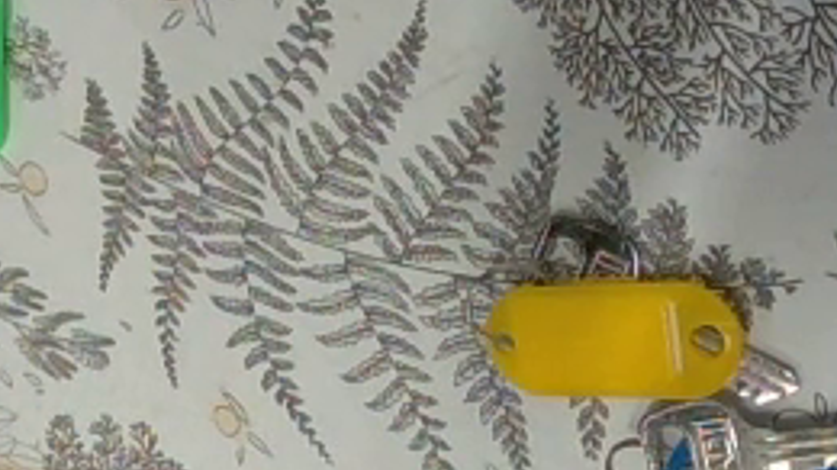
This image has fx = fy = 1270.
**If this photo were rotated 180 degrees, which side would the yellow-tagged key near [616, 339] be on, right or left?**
left

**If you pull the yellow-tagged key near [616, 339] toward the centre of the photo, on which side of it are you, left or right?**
left

